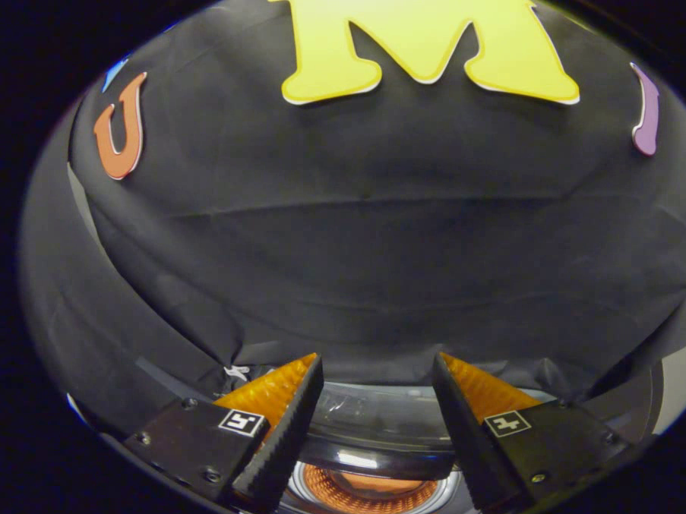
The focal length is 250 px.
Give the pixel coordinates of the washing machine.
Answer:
(377, 474)

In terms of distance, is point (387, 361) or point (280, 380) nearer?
point (280, 380)

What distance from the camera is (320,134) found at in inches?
11.19

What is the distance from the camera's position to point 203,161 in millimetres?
347

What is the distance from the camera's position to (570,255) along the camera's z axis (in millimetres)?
326

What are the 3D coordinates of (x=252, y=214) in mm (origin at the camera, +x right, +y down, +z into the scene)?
(-166, -88, 418)

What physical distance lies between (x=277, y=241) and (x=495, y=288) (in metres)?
0.455

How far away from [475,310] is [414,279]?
0.203 m

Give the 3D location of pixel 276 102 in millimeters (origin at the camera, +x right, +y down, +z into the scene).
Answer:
(-102, -237, 255)

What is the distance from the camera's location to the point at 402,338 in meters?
0.667

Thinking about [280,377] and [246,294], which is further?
[246,294]

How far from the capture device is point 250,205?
0.401m

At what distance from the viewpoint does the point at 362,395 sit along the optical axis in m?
0.263

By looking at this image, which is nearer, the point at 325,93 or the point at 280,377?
the point at 280,377

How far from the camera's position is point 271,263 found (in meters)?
0.512

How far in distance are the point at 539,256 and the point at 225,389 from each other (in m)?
1.427

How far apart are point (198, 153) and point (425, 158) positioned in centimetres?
37.5

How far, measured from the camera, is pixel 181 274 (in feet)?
2.144
